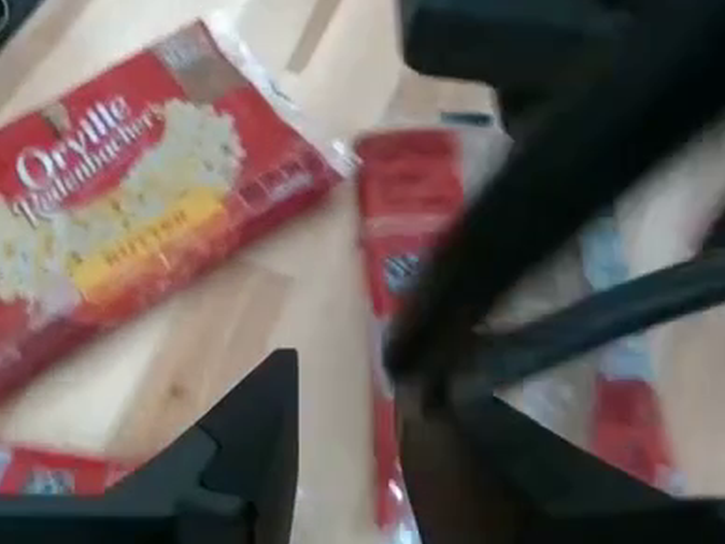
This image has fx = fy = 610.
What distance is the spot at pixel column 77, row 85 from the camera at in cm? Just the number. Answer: 26.8
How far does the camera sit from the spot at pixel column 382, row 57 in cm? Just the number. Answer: 29.6
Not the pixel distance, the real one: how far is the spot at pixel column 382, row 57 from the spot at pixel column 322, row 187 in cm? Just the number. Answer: 8.8
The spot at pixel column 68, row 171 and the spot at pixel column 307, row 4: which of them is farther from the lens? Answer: spot at pixel column 307, row 4
